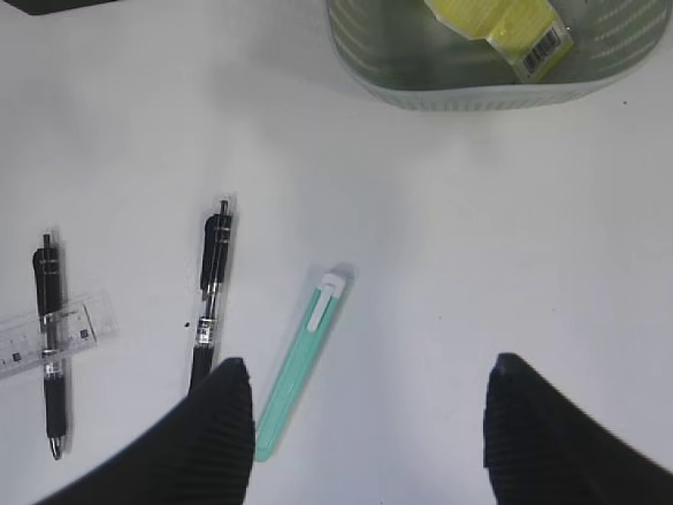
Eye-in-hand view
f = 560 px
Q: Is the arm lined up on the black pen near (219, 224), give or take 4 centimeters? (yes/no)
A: no
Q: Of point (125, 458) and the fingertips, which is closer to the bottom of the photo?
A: point (125, 458)
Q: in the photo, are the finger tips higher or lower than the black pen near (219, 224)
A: lower
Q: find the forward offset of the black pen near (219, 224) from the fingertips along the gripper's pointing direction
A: approx. 22.8 centimeters
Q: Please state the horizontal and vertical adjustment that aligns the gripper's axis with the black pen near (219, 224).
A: left: 8.5 centimeters and down: 5.4 centimeters
